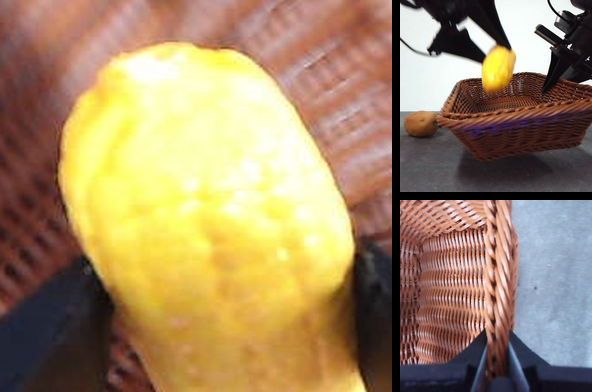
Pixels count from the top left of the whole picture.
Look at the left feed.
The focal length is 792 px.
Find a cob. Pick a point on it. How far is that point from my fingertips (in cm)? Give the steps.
Where the fingertips would meet: at (233, 268), depth ≈ 13.3 cm
Cob: at (212, 214), depth ≈ 11.5 cm
Ahead = object depth − fingertip depth = 11.5 − 13.3 = -1.8 cm
Right of the fingertips ≈ -0.3 cm
Down from the fingertips ≈ -1.1 cm
Total distance = √(ahead² + right² + down²) = √((-1.8)² + (-0.3)² + (-1.1)²) = 2.1 cm
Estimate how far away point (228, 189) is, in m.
0.115
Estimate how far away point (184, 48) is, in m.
0.132
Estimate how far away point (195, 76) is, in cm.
12.6
